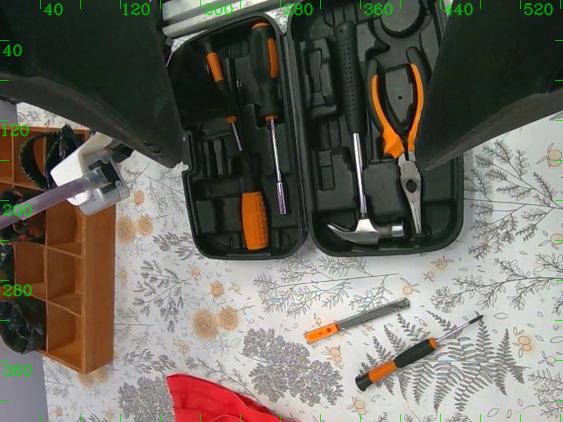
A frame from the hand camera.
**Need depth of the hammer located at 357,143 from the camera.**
I'd say 362 millimeters.

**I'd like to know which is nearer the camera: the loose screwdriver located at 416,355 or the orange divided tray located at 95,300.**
Looks like the loose screwdriver.

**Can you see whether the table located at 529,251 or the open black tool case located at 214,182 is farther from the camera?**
The more distant is the open black tool case.

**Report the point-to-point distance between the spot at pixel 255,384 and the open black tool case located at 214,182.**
Straight line: 250 millimeters.

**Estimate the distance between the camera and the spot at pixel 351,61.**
Roughly 357 millimeters from the viewpoint.

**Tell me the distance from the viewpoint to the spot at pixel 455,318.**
It's roughly 354 millimeters from the lens.

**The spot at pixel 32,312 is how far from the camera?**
Its depth is about 579 millimeters.

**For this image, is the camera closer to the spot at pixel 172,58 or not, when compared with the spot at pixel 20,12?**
No.

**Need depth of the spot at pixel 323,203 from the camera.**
378 millimeters.

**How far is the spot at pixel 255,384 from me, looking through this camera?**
I'd estimate 469 millimeters.

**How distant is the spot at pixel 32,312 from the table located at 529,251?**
About 651 millimeters apart.

